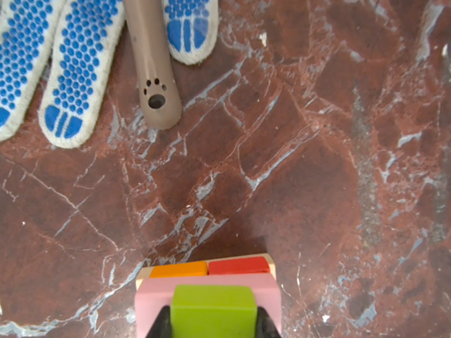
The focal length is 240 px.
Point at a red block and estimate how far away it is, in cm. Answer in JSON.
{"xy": [245, 265], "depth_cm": 12.0}
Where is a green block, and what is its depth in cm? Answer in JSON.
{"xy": [212, 311], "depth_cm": 8.1}
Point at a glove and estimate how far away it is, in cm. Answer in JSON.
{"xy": [57, 11], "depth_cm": 12.1}
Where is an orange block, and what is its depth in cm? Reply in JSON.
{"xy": [194, 268], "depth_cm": 12.0}
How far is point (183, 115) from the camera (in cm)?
13.4
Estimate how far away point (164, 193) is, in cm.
13.8
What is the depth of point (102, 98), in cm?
12.9
